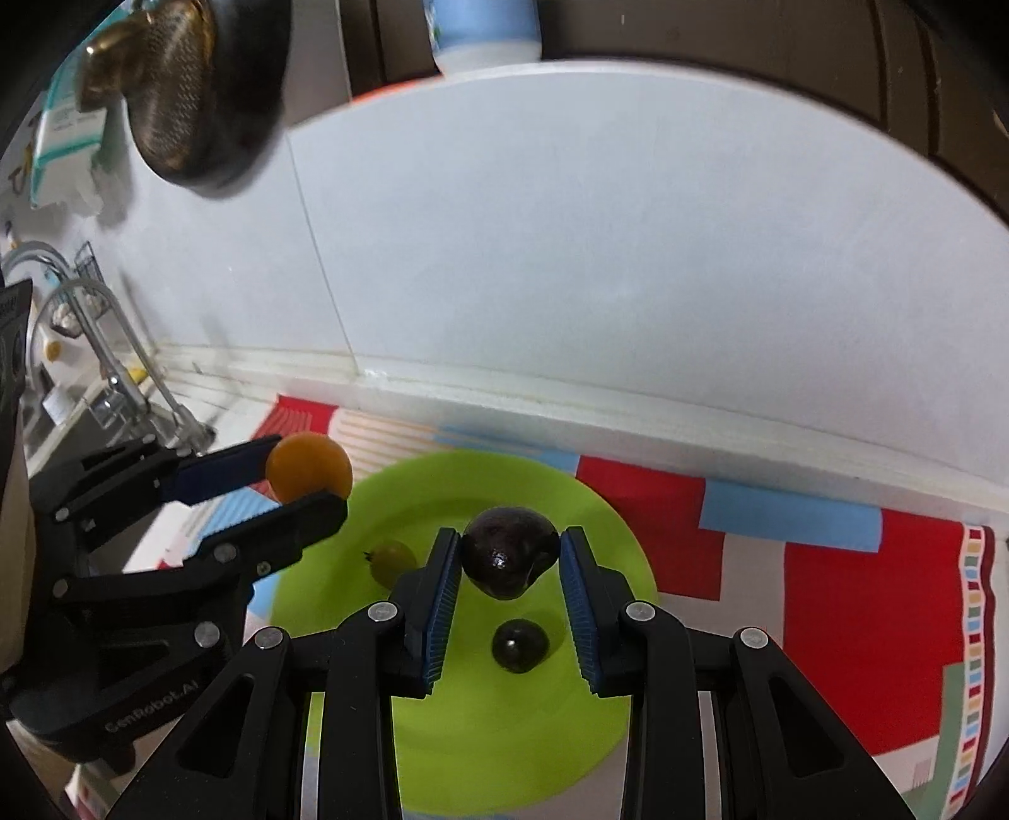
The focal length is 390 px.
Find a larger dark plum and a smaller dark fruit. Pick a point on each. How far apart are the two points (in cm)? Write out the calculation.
Larger dark plum: pixel (509, 545), depth ≈ 10.9 cm
Smaller dark fruit: pixel (520, 644), depth ≈ 16.3 cm
Offset across the image ≈ 6.7 cm
Depth offset = 16.3 - 10.9 = 5.4 cm
Total distance = sqrt(offset across the image^2 + depth offset^2) = sqrt(6.7^2 + 5.4^2) = 8.6 cm
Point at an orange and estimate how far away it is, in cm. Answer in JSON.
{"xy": [306, 462], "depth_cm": 12.8}
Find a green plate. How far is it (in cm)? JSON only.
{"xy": [495, 741], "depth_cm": 14.3}
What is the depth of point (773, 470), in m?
0.209
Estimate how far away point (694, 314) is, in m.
0.179
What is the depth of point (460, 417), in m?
0.274
